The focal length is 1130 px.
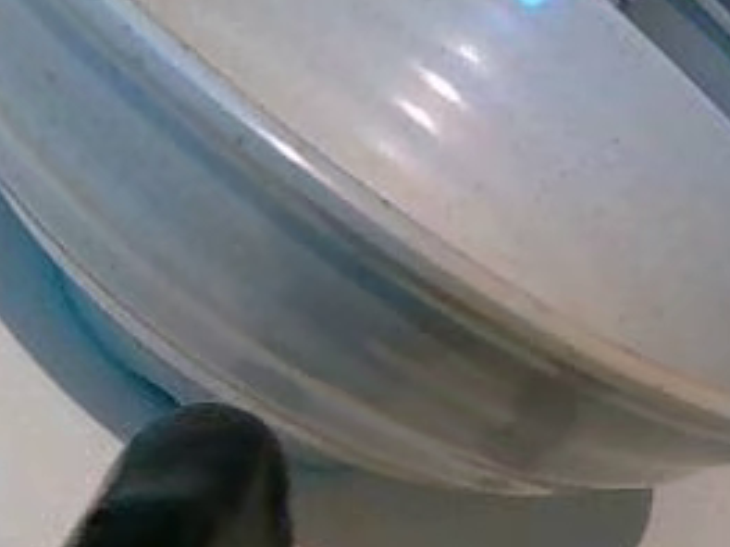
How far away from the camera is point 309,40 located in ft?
0.743

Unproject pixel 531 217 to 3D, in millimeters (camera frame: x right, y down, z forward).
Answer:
(32, -11, 219)

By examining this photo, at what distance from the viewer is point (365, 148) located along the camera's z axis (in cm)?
22.4

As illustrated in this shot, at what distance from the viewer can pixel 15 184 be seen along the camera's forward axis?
0.407 ft

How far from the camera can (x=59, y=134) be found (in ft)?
0.351

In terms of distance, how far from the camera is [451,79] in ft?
0.762

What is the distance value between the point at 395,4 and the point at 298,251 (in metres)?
0.145

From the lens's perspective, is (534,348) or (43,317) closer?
(534,348)

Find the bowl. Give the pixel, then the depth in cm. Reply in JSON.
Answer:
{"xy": [384, 101], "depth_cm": 22.9}

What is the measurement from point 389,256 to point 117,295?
1.62 inches

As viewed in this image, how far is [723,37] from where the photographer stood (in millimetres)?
229

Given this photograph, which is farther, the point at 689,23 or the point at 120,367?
the point at 689,23

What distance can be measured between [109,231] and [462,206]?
0.392 feet

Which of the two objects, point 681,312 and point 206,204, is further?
point 681,312

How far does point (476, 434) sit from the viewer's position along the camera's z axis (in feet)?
0.361

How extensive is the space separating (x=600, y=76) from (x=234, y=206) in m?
0.148

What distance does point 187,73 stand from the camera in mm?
90

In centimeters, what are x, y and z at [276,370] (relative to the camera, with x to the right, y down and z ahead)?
(-0.9, 1.0, 11.2)
